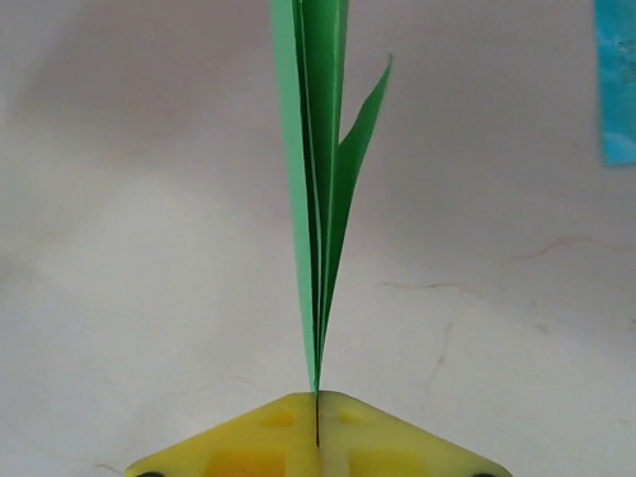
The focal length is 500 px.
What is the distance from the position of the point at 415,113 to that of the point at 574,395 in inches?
5.77

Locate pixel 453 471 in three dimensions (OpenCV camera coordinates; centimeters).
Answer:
(1.8, 3.0, 6.4)

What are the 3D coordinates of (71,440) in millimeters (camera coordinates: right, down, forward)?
(-142, 117, 283)

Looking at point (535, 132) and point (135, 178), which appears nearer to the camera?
point (535, 132)

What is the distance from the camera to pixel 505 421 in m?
0.215

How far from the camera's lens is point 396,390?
0.759 feet

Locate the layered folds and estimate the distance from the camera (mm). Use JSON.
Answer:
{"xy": [318, 127], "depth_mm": 101}

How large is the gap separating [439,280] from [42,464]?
25.2cm

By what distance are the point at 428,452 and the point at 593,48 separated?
22.6 centimetres

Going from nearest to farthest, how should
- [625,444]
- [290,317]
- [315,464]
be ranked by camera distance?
1. [315,464]
2. [625,444]
3. [290,317]

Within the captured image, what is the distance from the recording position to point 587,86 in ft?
0.741

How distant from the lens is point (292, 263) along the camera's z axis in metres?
0.258

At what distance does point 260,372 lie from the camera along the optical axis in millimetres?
254

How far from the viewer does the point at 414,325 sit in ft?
0.766

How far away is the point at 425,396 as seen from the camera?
227 mm

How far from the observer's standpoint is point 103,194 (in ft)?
0.996

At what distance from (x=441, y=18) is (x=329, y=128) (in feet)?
0.610
